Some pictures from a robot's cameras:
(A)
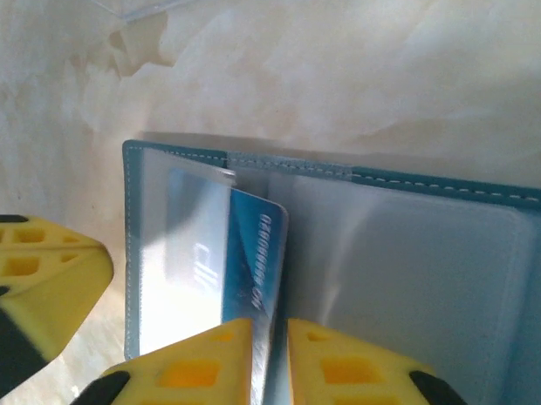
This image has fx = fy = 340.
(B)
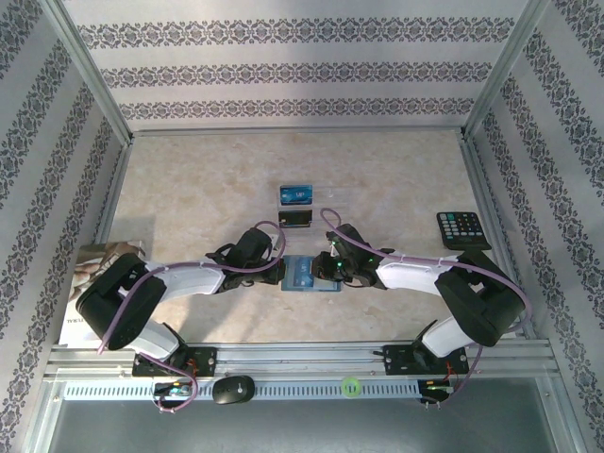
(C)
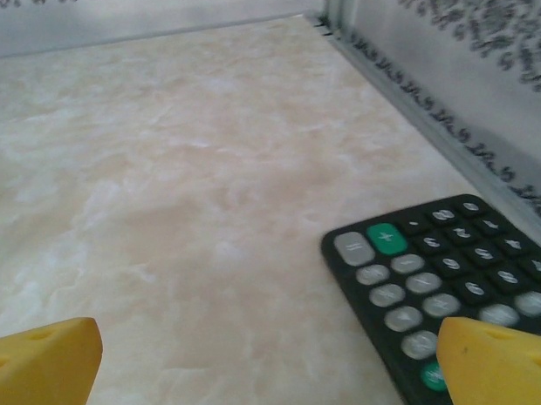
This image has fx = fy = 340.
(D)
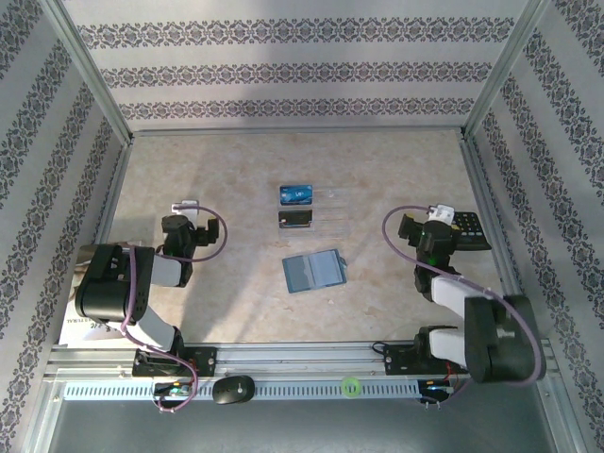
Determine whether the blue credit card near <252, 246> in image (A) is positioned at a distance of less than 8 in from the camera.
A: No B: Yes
B

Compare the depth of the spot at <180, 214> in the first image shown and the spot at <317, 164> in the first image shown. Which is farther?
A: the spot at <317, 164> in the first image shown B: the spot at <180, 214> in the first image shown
B

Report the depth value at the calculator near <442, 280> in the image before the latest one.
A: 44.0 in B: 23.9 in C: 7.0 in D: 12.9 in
C

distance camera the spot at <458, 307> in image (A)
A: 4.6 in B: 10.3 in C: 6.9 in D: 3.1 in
D

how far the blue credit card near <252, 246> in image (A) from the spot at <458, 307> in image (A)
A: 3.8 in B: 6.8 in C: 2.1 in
C

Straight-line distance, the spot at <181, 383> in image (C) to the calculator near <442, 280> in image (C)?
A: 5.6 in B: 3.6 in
A

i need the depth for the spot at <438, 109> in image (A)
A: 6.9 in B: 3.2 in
B

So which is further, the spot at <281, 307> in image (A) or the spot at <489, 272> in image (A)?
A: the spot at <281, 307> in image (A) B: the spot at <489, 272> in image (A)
A

